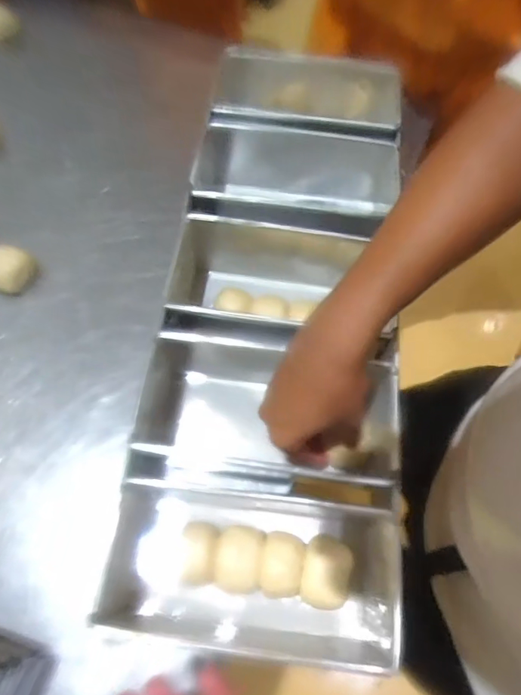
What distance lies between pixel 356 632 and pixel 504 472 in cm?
19.1

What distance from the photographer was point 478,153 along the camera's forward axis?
0.314 m

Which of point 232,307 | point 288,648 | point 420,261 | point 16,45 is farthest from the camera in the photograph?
point 16,45

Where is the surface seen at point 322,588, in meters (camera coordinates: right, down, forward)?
(0.049, 0.191, 0.369)

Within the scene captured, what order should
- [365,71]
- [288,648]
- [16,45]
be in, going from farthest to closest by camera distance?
[16,45] → [365,71] → [288,648]

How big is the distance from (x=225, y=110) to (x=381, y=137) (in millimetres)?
176

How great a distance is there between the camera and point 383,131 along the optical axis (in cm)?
50.9

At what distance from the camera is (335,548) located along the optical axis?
38.5cm

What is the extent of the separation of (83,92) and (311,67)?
32.5cm

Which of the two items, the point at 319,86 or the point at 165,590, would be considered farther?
the point at 319,86

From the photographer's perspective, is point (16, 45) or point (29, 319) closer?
point (29, 319)

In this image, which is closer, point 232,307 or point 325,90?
point 232,307

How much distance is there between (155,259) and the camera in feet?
1.803

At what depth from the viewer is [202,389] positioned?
1.553 feet

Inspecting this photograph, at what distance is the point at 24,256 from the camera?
0.518 meters

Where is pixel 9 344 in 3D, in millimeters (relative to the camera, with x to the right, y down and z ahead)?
(-278, -4, 516)

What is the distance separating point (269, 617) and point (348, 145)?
1.524ft

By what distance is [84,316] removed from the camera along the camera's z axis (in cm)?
53.2

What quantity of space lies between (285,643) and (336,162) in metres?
0.474

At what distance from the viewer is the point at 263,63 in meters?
0.572

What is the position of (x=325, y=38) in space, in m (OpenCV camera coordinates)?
(0.095, -0.456, 0.686)

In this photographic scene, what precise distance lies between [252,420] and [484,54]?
550 mm

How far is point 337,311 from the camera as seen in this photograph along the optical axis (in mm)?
319
